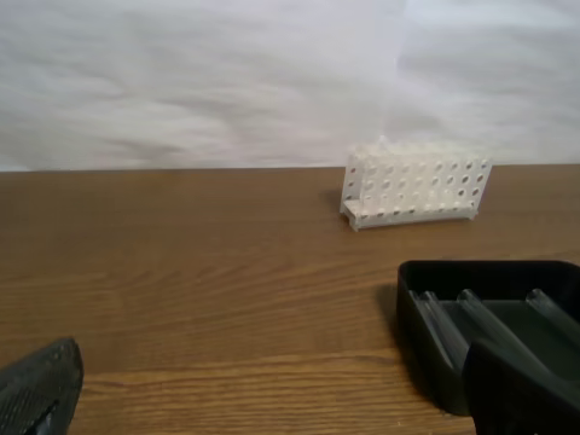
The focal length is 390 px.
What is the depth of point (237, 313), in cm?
35.4
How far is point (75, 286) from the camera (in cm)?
37.4
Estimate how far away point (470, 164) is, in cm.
47.4
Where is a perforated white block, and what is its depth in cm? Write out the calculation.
Location: (413, 183)
Opposite edges: (343, 187), (483, 187)
Size in pixels = 483 - 343 = 140 px
True size ≈ 18.2 cm
Distance = focal length × true size / size in pixels = 390 × 18.2 / 140 = 50.7 cm
